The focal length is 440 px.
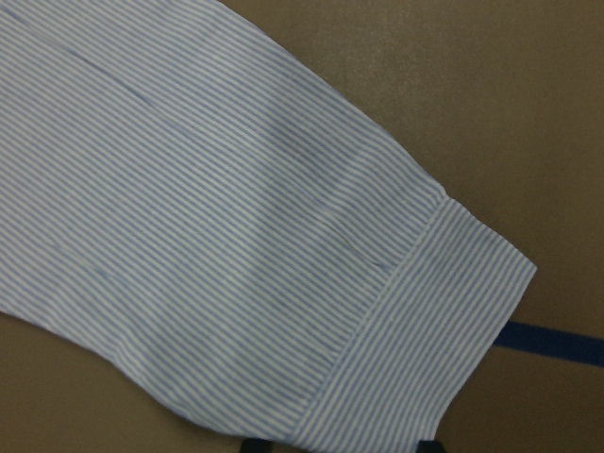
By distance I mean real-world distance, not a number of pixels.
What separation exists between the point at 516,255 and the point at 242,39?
14.0 cm

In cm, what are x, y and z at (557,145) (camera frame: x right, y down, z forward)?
(10.1, -3.1, 17.2)

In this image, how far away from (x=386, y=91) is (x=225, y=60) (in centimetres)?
6.8

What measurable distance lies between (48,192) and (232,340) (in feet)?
0.31

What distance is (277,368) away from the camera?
161 millimetres

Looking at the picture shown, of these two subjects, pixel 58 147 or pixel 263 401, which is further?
pixel 58 147

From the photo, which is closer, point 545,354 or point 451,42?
point 545,354

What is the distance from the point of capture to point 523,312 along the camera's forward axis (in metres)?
0.16

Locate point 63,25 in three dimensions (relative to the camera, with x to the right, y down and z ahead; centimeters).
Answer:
(-10.3, -8.6, 18.7)

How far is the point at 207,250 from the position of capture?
0.556 ft

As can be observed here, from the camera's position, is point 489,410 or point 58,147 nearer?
point 489,410

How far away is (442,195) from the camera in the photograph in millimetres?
169

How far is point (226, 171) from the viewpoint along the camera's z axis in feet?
0.57

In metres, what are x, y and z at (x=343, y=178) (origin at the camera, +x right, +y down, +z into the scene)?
(0.016, -0.018, 0.172)

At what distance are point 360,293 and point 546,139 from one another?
0.10 m

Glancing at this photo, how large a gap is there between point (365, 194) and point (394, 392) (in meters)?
0.07

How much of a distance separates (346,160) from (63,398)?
0.14m

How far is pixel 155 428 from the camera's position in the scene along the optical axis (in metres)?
0.16

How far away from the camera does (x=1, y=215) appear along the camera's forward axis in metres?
0.17

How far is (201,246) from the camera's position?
0.17 m

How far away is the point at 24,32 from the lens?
0.19 m
